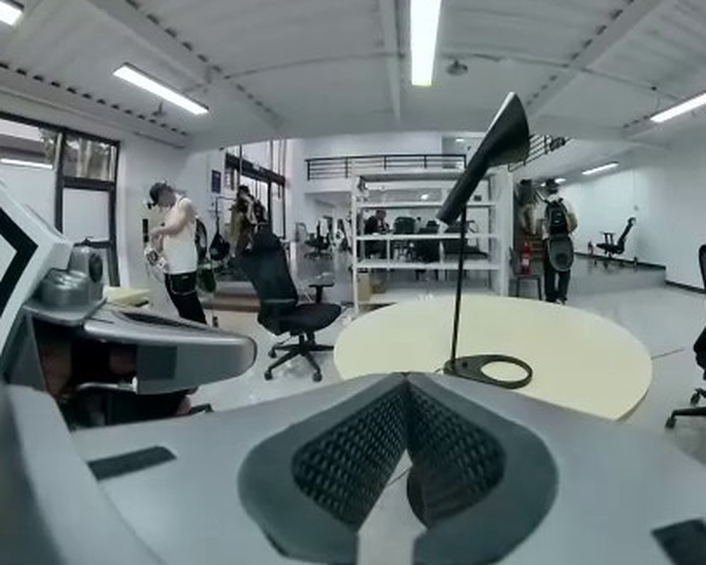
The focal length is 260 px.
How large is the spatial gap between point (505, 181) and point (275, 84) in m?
3.258

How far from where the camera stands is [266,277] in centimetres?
223.0

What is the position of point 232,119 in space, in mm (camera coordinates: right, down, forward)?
(-2032, -2497, 3672)

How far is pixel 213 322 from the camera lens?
11.630ft

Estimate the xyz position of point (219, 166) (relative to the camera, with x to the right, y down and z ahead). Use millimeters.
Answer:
(-3084, -2498, 5475)

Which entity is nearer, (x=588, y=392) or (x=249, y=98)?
(x=588, y=392)

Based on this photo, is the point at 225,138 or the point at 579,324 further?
the point at 225,138

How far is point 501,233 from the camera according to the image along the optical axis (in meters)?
3.153

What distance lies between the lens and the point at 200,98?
2893 millimetres

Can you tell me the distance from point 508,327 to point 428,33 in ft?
6.518

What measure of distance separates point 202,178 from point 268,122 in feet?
7.715

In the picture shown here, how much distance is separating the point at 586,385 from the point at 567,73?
126.78 inches

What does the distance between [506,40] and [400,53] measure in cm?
104.7

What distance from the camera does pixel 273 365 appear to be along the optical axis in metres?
2.200

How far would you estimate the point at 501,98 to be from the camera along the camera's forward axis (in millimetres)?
2649

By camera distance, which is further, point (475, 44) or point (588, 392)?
point (475, 44)

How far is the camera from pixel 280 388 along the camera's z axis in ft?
6.858

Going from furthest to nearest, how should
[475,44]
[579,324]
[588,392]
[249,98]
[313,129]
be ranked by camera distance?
[313,129], [249,98], [475,44], [579,324], [588,392]

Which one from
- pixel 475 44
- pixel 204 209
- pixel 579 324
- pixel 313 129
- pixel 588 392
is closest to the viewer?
pixel 588 392

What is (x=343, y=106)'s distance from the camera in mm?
3376

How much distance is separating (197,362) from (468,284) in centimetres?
414.4

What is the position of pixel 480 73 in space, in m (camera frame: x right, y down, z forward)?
(1.372, -2.364, 2.191)

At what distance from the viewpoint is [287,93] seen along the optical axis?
295.7 centimetres
